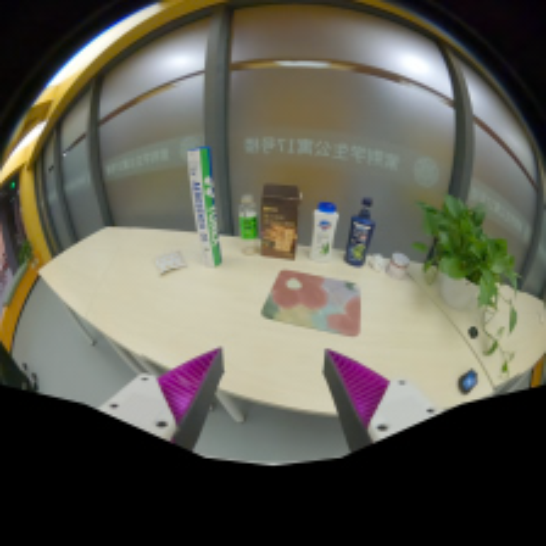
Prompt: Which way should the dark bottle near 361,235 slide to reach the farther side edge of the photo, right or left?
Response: left

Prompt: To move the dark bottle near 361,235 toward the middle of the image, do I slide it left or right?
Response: left

